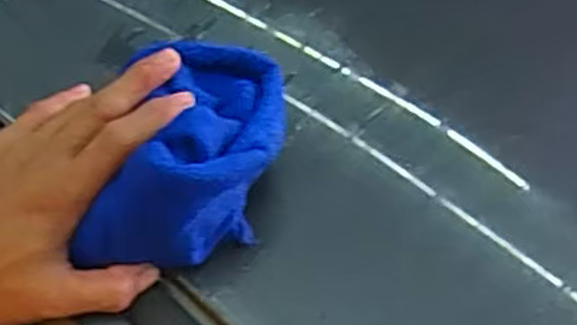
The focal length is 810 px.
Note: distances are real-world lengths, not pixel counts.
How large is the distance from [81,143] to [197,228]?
7.6 cm

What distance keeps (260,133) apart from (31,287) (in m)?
0.141

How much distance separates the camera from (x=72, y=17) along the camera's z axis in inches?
51.49

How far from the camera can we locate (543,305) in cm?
43.1

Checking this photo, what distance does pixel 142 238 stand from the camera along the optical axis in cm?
39.0

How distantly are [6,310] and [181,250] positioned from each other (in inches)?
3.77

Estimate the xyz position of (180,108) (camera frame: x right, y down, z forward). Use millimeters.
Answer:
(-56, -28, 410)

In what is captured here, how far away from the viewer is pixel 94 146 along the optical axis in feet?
1.326

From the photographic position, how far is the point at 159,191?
1.249 ft

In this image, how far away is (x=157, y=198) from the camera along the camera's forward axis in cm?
38.2

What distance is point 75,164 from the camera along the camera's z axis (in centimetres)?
40.6

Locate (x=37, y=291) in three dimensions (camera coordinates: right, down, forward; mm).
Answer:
(-127, 66, 397)

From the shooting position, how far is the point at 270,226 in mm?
450

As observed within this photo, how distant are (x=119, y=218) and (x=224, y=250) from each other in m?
0.072

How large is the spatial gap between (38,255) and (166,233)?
6.7 cm

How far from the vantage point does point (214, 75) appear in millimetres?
456

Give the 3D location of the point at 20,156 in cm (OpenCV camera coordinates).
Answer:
(-14.4, -0.3, 42.1)

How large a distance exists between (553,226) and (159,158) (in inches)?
8.73
